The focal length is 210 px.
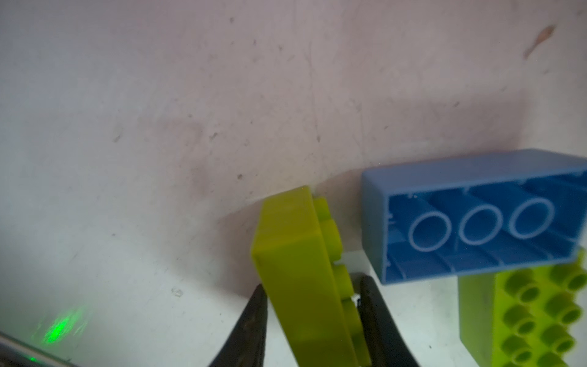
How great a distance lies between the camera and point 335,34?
0.214 ft

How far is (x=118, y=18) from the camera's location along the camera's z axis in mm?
62

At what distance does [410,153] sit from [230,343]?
8.6 cm

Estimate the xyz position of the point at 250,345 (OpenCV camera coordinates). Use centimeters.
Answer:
(-1.4, 4.8, 6.4)

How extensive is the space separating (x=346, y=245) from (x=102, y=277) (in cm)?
10.8

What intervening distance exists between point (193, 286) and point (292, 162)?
71 millimetres

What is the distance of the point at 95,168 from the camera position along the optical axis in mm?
75

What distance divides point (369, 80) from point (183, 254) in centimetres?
9.7

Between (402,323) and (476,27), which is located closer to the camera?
(476,27)

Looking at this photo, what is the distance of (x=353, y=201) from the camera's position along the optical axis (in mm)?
82

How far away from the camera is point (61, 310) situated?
95mm

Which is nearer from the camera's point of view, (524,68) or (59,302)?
(524,68)

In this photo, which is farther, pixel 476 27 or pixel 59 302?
pixel 59 302

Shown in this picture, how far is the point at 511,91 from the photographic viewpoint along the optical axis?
7.3 centimetres

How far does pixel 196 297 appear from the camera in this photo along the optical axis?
9.6 centimetres

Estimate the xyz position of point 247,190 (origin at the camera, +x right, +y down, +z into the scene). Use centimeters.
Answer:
(-1.9, 0.4, 8.0)

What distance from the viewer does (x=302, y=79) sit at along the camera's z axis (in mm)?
69

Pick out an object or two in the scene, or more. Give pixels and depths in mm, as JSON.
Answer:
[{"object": "blue brick", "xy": [470, 216], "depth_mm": 62}, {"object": "lime green brick", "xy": [295, 254], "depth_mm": 55}]
